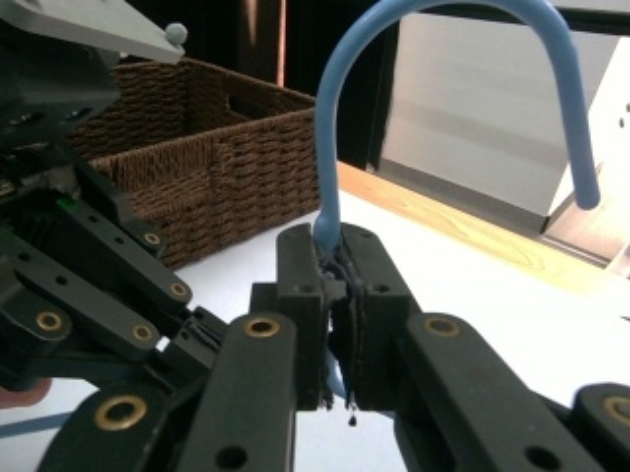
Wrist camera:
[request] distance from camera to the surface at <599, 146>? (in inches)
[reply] Roughly 77.8 in from the viewpoint.
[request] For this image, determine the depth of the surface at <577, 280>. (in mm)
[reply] Somewhere near 434 mm.
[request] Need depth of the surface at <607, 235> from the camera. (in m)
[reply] The depth is 1.717 m.
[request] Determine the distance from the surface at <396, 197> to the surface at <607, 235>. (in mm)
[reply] Close to 1551 mm.
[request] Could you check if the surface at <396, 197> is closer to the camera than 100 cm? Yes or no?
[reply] yes
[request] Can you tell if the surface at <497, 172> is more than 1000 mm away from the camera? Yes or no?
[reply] yes
